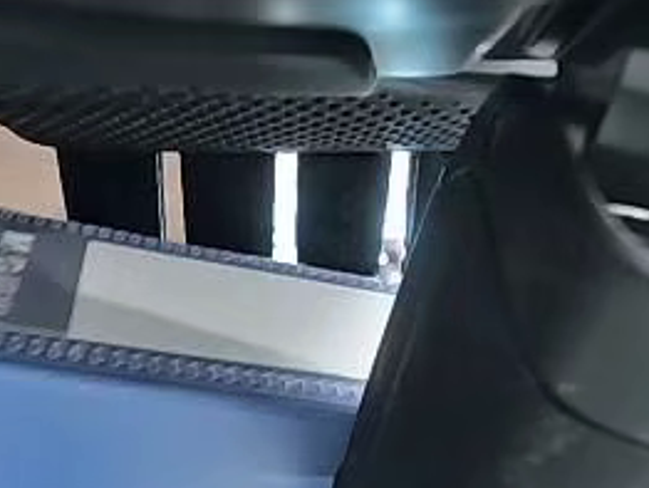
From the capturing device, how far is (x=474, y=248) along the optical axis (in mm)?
58

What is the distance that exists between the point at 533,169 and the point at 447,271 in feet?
0.035

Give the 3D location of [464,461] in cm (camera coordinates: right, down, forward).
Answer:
(1.1, 1.8, 6.1)

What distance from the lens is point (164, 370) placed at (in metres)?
0.101

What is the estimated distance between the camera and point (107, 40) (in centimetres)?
5.8

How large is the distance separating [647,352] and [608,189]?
13 millimetres

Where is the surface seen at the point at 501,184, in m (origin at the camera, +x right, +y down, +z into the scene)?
(0.013, -0.004, 0.057)

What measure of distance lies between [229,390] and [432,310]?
4.6 cm

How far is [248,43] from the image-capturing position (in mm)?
58

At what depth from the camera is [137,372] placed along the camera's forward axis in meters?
0.100

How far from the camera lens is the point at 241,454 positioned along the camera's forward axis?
10.5cm

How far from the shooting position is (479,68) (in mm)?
62

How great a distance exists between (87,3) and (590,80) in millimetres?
36

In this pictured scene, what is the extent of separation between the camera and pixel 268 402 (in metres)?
0.100

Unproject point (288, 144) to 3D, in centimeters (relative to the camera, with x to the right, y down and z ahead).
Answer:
(-0.5, -1.3, 9.9)

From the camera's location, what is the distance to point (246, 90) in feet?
0.218
